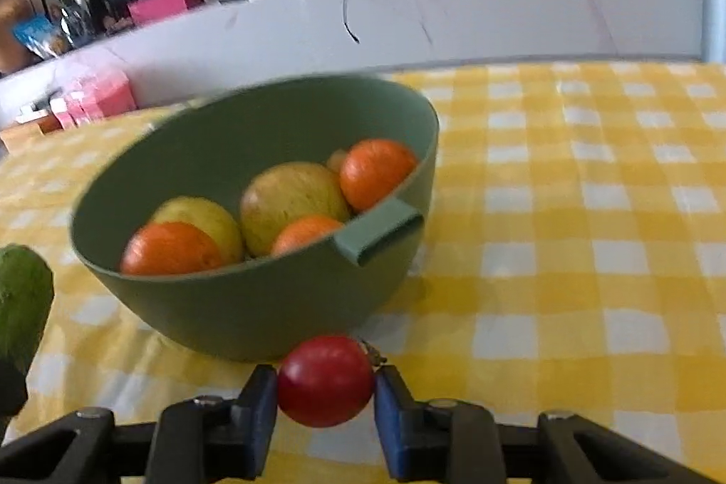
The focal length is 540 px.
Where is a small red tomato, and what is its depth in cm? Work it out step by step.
Position in the image: (326, 379)
Edge pixels: (325, 336), (327, 428)
Size in the image = √((327 - 325)² + (428 - 336)²) = 92 px
Actual size ≈ 2.5 cm
Distance from the camera = focal length · actual size / size in the image = 540 · 2.5 / 92 = 14.7 cm
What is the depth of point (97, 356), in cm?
28.8
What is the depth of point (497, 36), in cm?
149.5
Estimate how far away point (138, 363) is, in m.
0.278
